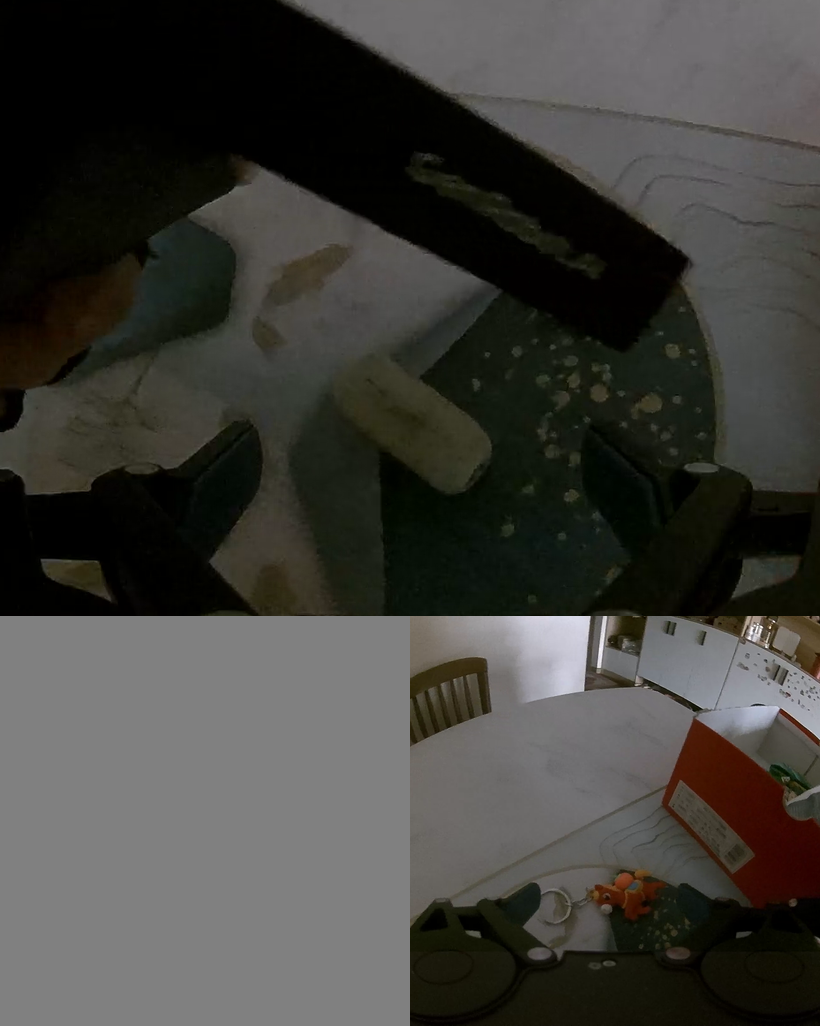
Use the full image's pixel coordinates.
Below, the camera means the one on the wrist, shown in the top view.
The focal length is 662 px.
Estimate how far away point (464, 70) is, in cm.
27.4
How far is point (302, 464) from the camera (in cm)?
18.7
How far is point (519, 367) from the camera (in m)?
0.192
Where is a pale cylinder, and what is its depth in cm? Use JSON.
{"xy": [414, 411], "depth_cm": 18.6}
